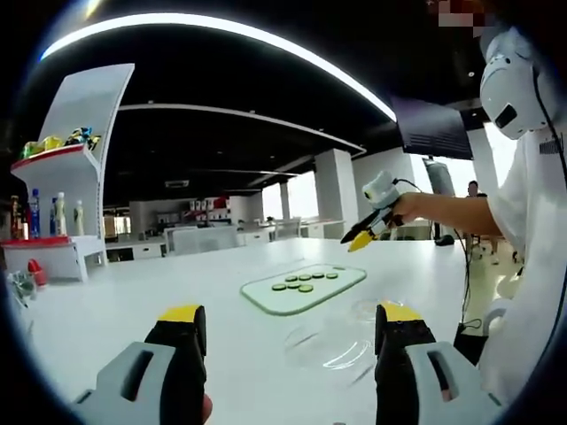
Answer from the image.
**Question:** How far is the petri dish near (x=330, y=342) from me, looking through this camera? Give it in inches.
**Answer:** 7.8

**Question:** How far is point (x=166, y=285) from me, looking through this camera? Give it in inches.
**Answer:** 17.1

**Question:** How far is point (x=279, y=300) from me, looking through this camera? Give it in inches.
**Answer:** 13.3

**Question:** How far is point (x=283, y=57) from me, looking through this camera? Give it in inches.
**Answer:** 67.4

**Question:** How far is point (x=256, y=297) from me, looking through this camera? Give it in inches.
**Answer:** 14.3

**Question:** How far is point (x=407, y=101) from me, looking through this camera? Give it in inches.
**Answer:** 29.1

